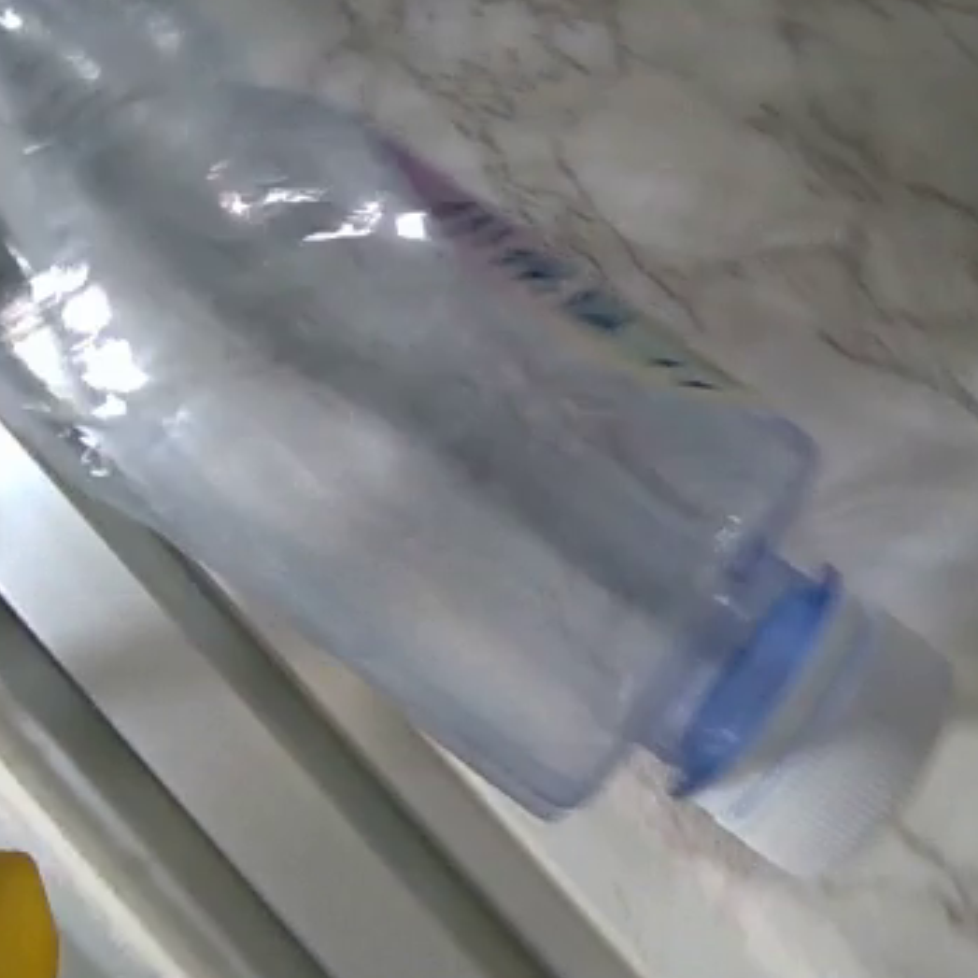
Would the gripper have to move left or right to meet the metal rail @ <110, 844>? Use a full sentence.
To center on the metal rail @ <110, 844>, the arm must translate left.
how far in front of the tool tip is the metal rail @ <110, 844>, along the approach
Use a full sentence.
The remaining forward travel before the fingers are even with the metal rail @ <110, 844> is 6.7 centimeters.
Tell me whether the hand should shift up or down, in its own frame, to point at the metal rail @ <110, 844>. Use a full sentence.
In the gripper's frame, the vertical direction toward the metal rail @ <110, 844> is down.
